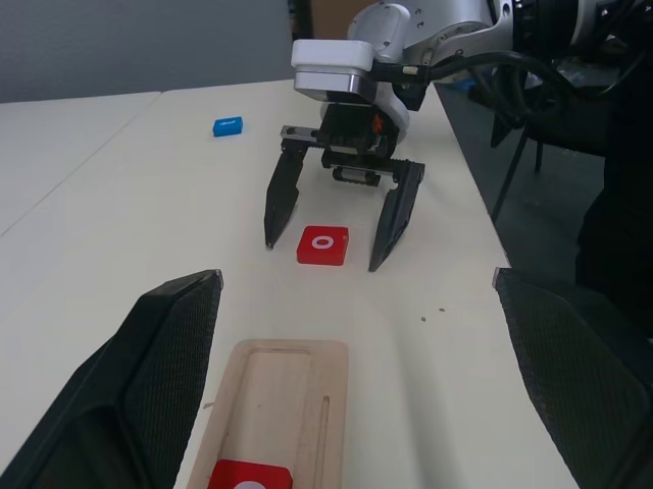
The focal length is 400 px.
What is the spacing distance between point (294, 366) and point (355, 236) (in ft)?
0.360

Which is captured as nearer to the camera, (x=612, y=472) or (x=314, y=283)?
(x=612, y=472)

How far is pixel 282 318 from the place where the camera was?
0.757ft

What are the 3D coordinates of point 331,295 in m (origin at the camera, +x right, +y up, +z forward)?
(0.003, -0.028, 0.241)

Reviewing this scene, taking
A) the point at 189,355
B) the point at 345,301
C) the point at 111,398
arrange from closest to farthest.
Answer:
the point at 111,398 < the point at 189,355 < the point at 345,301

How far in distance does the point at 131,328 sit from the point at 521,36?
11.87 inches

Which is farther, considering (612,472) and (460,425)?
(460,425)

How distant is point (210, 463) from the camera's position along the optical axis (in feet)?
0.552

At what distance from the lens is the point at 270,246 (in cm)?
27.2

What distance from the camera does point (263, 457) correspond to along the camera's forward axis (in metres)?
0.171

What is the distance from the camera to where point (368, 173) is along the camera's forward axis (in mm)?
276

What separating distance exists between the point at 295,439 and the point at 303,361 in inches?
1.59

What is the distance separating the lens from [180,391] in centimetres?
7.7

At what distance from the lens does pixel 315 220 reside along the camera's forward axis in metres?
0.302

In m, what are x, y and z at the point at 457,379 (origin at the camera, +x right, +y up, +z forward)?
(0.063, -0.063, 0.190)

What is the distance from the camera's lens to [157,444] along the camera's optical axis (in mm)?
68

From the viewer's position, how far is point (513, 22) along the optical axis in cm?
26.0

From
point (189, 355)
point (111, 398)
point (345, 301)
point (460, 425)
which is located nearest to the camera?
point (111, 398)

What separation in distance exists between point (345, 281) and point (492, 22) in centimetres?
19.6

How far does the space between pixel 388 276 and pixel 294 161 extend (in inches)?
4.15

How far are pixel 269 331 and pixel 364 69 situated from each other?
0.493ft

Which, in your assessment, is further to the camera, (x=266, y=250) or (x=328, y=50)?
(x=266, y=250)

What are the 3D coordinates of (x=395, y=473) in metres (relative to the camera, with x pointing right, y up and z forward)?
(0.028, -0.091, 0.160)
